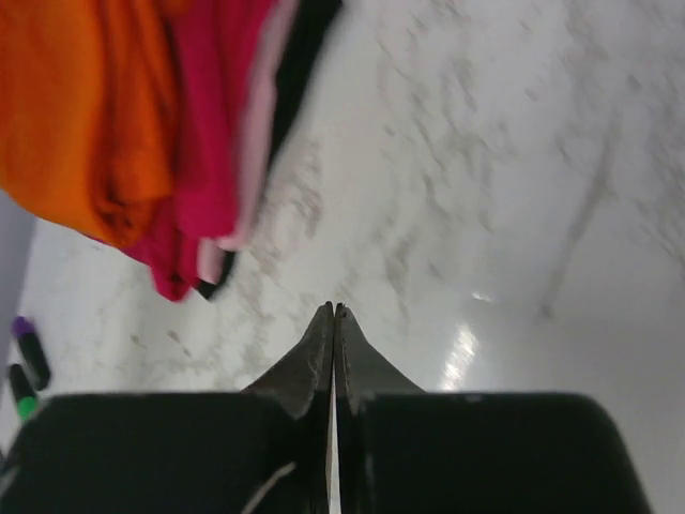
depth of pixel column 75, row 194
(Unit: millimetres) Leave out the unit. 219
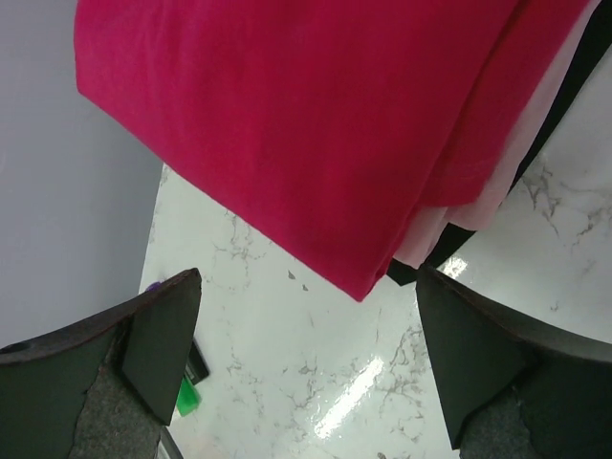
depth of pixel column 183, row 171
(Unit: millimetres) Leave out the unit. 186
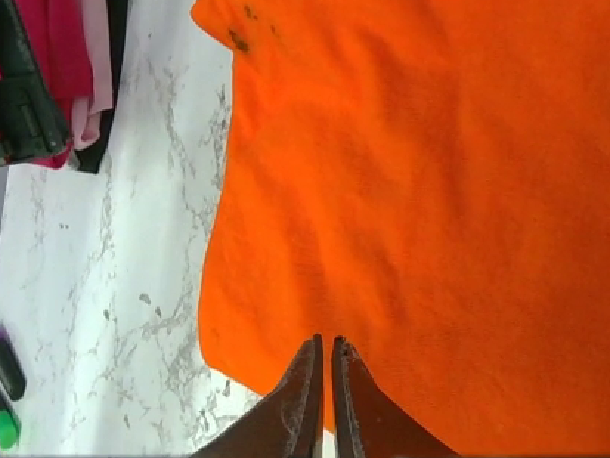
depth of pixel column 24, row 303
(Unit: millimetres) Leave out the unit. 590
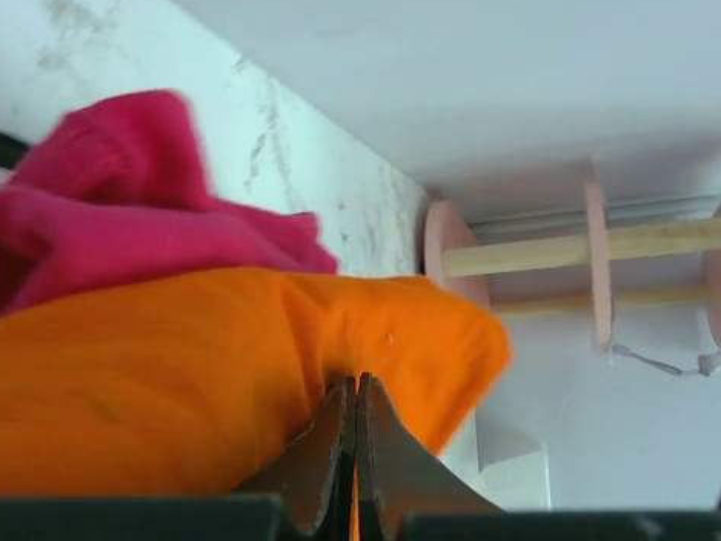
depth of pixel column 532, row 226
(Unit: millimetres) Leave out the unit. 945
